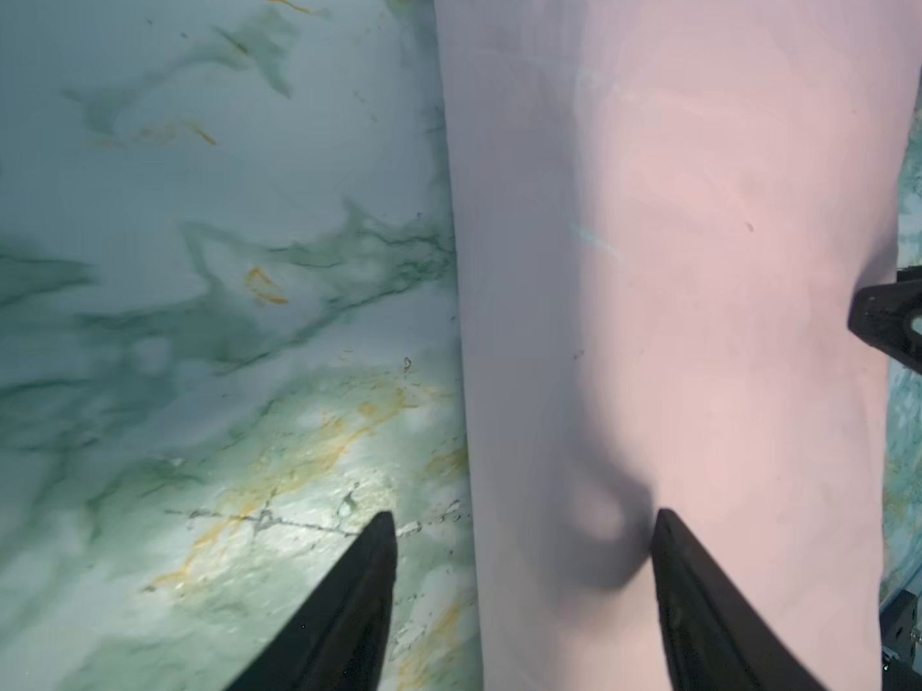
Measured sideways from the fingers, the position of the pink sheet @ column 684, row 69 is 33mm to the right.
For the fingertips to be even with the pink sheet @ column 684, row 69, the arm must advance 34mm.
